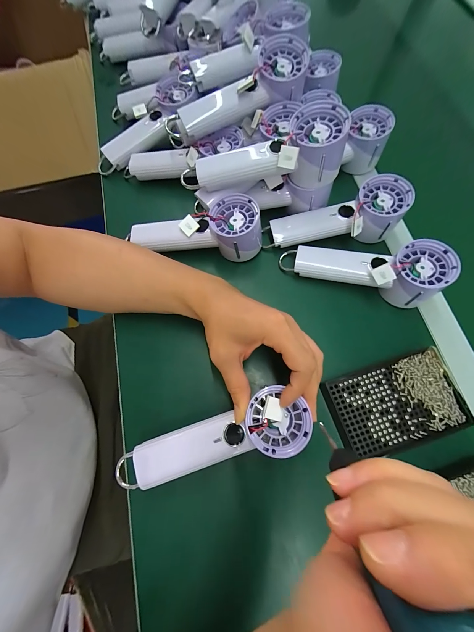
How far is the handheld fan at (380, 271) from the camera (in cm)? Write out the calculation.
Edge pixels: (280, 269), (460, 260)
Physical size ≈ 23.4 cm
Size in pixels = √((460 - 280)² + (269 - 260)²) = 180 px
Focal length ≈ 240 px
Distance from the camera = focal length · physical size / size in pixels = 240 · 23.4 / 180 = 31.2 cm
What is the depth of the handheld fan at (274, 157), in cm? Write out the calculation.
Edge pixels: (195, 163), (342, 160)
Physical size ≈ 17.8 cm
Size in pixels = √((342 - 195)² + (163 - 160)²) = 147 px
Distance from the camera = focal length · physical size / size in pixels = 240 · 17.8 / 147 = 29.1 cm
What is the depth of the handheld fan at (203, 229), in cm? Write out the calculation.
Edge pixels: (131, 227), (261, 227)
Physical size ≈ 17.2 cm
Size in pixels = 261 - 131 = 130 px
Distance from the camera = focal length · physical size / size in pixels = 240 · 17.2 / 130 = 31.8 cm
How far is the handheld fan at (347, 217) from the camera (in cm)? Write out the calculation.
Edge pixels: (264, 248), (412, 184)
Physical size ≈ 22.2 cm
Size in pixels = √((412 - 264)² + (248 - 184)²) = 161 px
Distance from the camera = focal length · physical size / size in pixels = 240 · 22.2 / 161 = 33.1 cm
